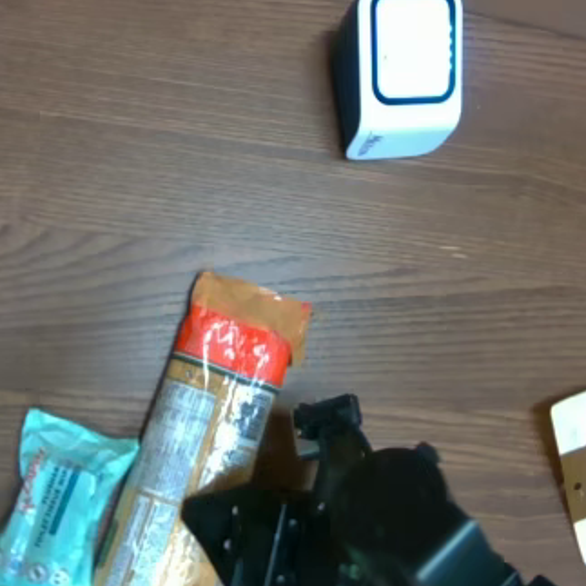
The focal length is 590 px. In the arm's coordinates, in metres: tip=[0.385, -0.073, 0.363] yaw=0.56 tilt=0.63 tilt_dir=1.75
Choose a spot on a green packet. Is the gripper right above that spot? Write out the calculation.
Green packet: at (31, 565)
Spot straight below the gripper: (145, 412)
Error right in the picture ≈ -0.075 m
Error up in the picture ≈ -0.102 m
Picture right, in the arm's axes = (cos(yaw), sin(yaw)) = (cos(0.56), sin(0.56)) = (0.847, 0.531)
Picture up, in the arm's axes = (-sin(yaw), cos(yaw)) = (-0.531, 0.847)
Move = error right × picture right + error up × picture up = -0.075 × (0.847, 0.531) + (-0.102) × (-0.531, 0.847) = (-0.009, -0.126) m
New position = tip + move = (0.385, -0.073) + (-0.009, -0.126) = (0.376, -0.199) m
Length of the move = √((-0.009)² + (-0.126)²) = 0.126 m
Lined up (within 0.02 m)? 0.126 ≥ 0.02, so no
